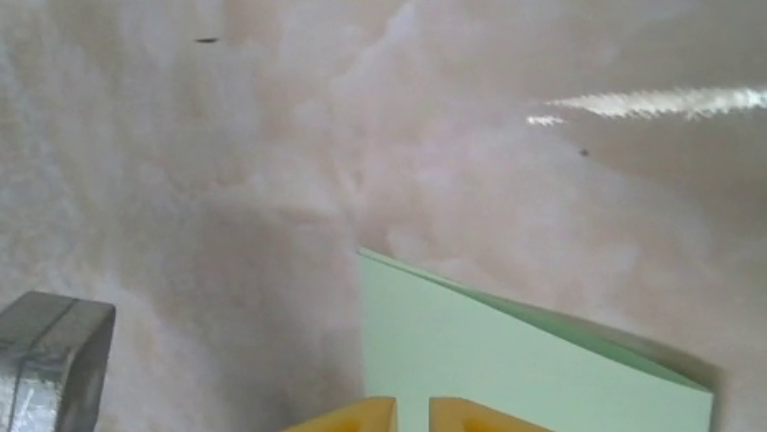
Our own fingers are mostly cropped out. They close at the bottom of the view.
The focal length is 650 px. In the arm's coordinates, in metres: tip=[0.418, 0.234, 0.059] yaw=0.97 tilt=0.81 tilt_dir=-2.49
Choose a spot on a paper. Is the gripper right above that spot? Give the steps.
Paper: pixel (543, 381)
Spot straight below the gripper: (579, 328)
Offset right in the picture ≈ -0.008 m
Offset up in the picture ≈ -0.014 m
Picture right, in the arm's axes = (cos(yaw), sin(yaw)) = (cos(0.97), sin(0.97)) = (0.565, 0.825)
Picture up, in the arm's axes = (-sin(yaw), cos(yaw)) = (-0.825, 0.565)
Move = offset right · picture right + offset up · picture up = -0.008 · (0.565, 0.825) + (-0.014) · (-0.825, 0.565) = (0.007, -0.015) m
Target = tip + move = (0.418, 0.234) + (0.007, -0.015) = (0.425, 0.219) m
Distance to move = √(0.007² + (-0.015)²) = 0.017 m
Lined up (within 0.02 m)? 0.017 < 0.02, so yes
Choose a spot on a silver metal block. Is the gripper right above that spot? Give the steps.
Silver metal block: pixel (14, 414)
Spot straight below the gripper: (579, 328)
Offset right in the picture ≈ -0.081 m
Offset up in the picture ≈ -0.019 m
Picture right, in the arm's axes = (cos(yaw), sin(yaw)) = (cos(0.97), sin(0.97)) = (0.565, 0.825)
Picture up, in the arm's axes = (-sin(yaw), cos(yaw)) = (-0.825, 0.565)
Move = offset right · picture right + offset up · picture up = -0.081 · (0.565, 0.825) + (-0.019) · (-0.825, 0.565) = (-0.030, -0.078) m
Target = tip + move = (0.418, 0.234) + (-0.030, -0.078) = (0.388, 0.156) m
Distance to move = √((-0.030)² + (-0.078)²) = 0.084 m
Lined up (within 0.02 m)? 0.084 ≥ 0.02, so no
